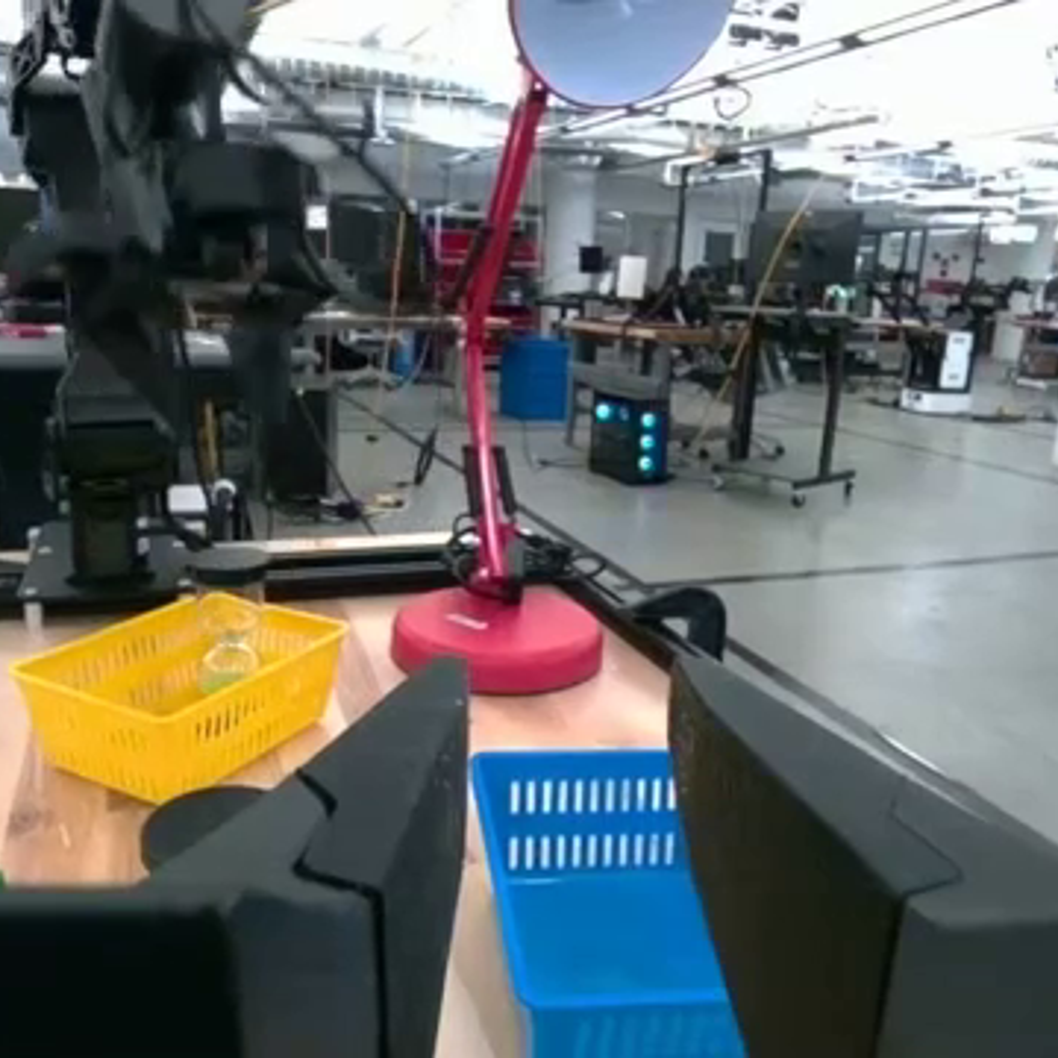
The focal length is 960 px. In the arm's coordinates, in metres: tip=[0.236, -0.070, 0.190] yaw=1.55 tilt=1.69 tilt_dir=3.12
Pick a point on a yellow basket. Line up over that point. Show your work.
Yellow basket: at (148, 736)
Spot straight below the gripper: below the image
Gap right in the image ≈ -0.157 m
Gap up in the image ≈ 0.309 m
Image right, in the arm's axes = (cos(yaw), sin(yaw)) = (cos(1.55), sin(1.55)) = (0.021, 1.000)
Image up, in the arm's axes = (-sin(yaw), cos(yaw)) = (-1.000, 0.021)
Move = gap right * image right + gap up * image up = -0.157 * (0.021, 1.000) + 0.309 * (-1.000, 0.021) = (-0.312, -0.151) m
Goal = tip + move = (0.236, -0.070) + (-0.312, -0.151) = (-0.076, -0.221) m
Distance to move = sqrt((-0.312)^2 + (-0.151)^2) = 0.347 m
Lined up to begin with (within 0.02 m)? 0.347 >= 0.02, so no
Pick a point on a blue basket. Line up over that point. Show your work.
Blue basket: at (612, 965)
Spot straight below the gripper: below the image
Gap right in the image ≈ 0.051 m
Gap up in the image ≈ 0.217 m
Image right, in the arm's axes = (cos(yaw), sin(yaw)) = (cos(1.55), sin(1.55)) = (0.021, 1.000)
Image up, in the arm's axes = (-sin(yaw), cos(yaw)) = (-1.000, 0.021)
Move = gap right * image right + gap up * image up = 0.051 * (0.021, 1.000) + 0.217 * (-1.000, 0.021) = (-0.216, 0.056) m
Goal = tip + move = (0.236, -0.070) + (-0.216, 0.056) = (0.020, -0.014) m
Distance to move = sqrt((-0.216)^2 + 0.056^2) = 0.223 m
Lined up to begin with (within 0.02 m)? 0.223 >= 0.02, so no
